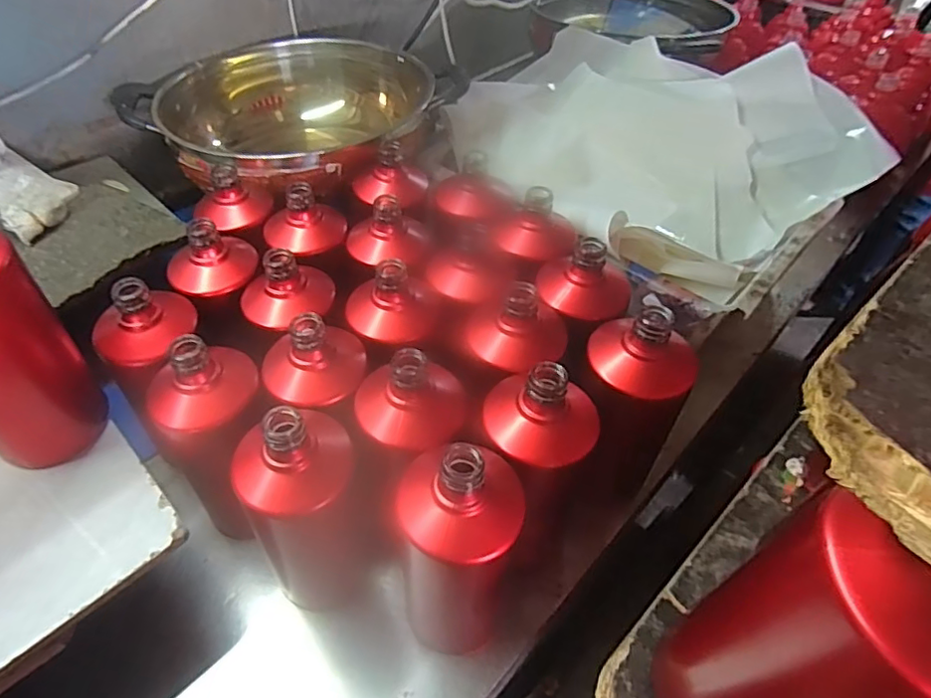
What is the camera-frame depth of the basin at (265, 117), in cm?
73.4
